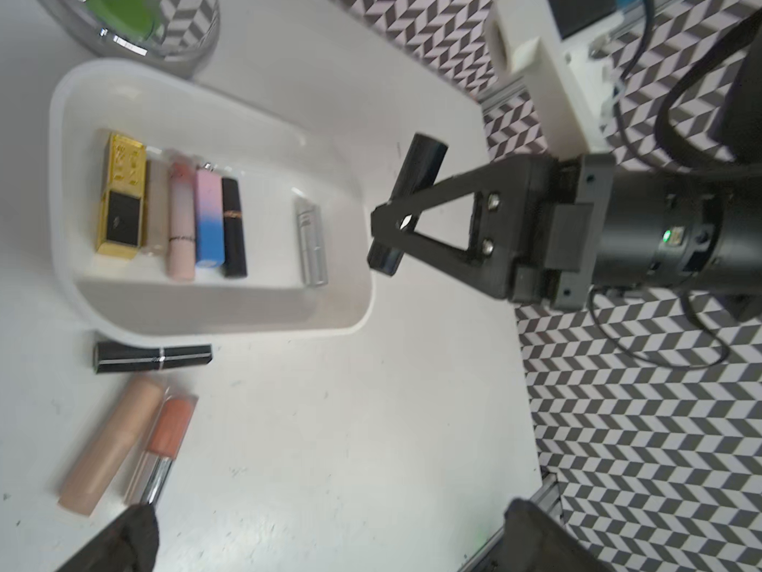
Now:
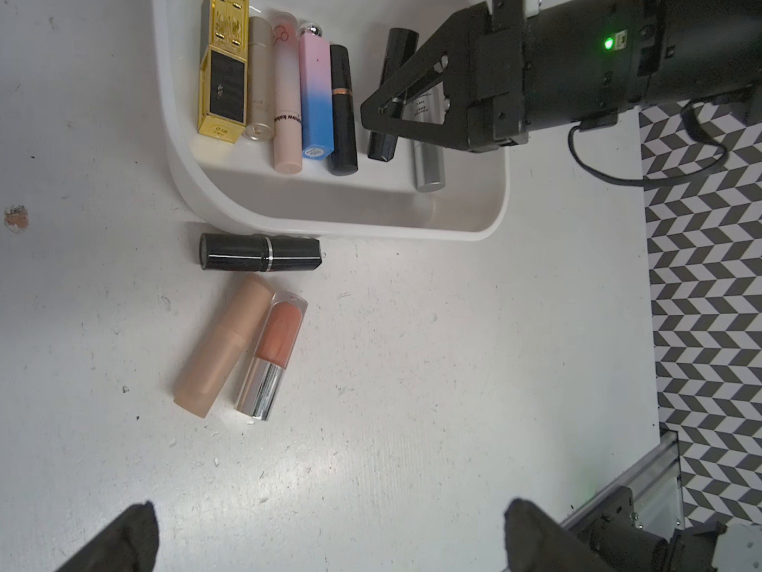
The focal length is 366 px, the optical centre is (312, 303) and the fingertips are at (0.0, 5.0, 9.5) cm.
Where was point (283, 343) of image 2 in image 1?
[173, 435]
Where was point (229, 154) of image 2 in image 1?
[126, 268]
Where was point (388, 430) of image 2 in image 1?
[281, 504]
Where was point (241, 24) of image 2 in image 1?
[138, 167]
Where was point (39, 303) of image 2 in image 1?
out of view
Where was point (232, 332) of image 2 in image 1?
[122, 431]
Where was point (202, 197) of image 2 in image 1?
[96, 319]
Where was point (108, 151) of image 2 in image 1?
[3, 274]
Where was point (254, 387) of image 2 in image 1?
[143, 480]
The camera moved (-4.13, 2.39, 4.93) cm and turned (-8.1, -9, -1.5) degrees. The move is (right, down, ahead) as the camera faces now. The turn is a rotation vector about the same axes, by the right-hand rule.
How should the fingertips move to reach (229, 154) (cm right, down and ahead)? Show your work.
Match in image 1: (126, 268)
Lens distortion: small, but non-square pixels can throw off triangulation
Estimated depth ≈ 24.2 cm
Right of the camera ≈ -5.5 cm
Down from the camera ≈ -9.3 cm
From the fingertips = (right, down, depth) - fingertips = (-5.5, -9.3, 24.2) - (0.0, 5.0, 9.5) = (-5.5, -14.3, 14.7) cm
Would closing now pinch that exact spot? no
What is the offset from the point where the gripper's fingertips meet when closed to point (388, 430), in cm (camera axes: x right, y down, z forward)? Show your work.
Match in image 1: (281, 504)
Lens distortion: small
Corrected for the turn = (281, 504) rotated by (8.1, 9, 1.5) degrees = (335, 441)
Parallax in x = 335 - 388 = -53 px
Pixels from centre = 335 - 312 = 23 px
Depth = (focal length * move right - pixels from centre * move ahead) / parallax = (366 * (-4.13) - 23 * 4.93) / (-53) = (-1511.58 - 113.39) / (-53) = -1624.97 / (-53) = 30.7 cm
Right of the camera ≈ 6.2 cm
Down from the camera ≈ 9.9 cm
From the fingertips = (right, down, depth) - fingertips = (6.2, 9.9, 30.7) - (0.0, 5.0, 9.5) = (6.2, 4.9, 21.2) cm
Would closing now pinch that exact spot? no
